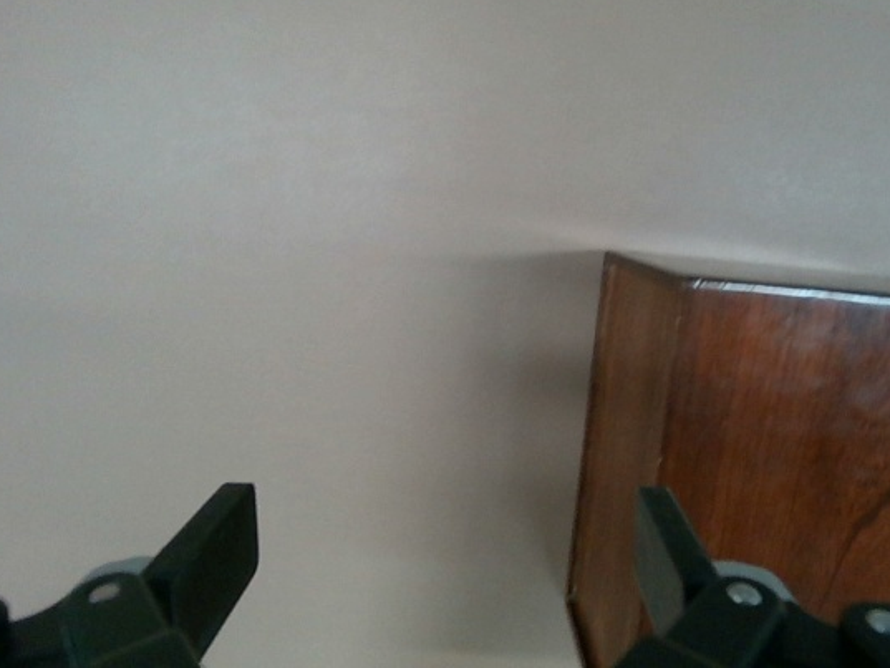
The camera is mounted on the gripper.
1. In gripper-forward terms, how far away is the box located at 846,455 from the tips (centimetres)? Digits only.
22.3
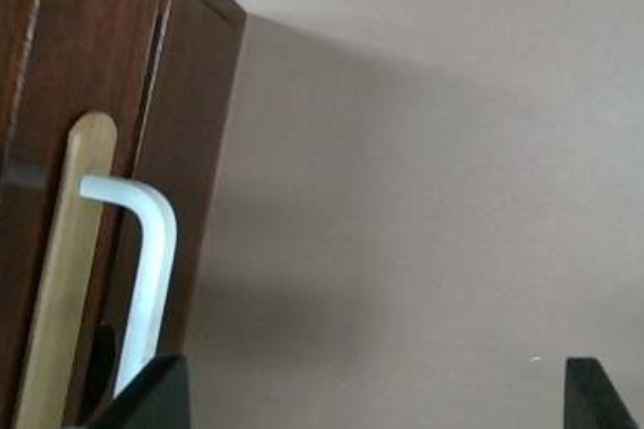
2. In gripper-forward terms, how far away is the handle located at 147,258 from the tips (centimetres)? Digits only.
4.7
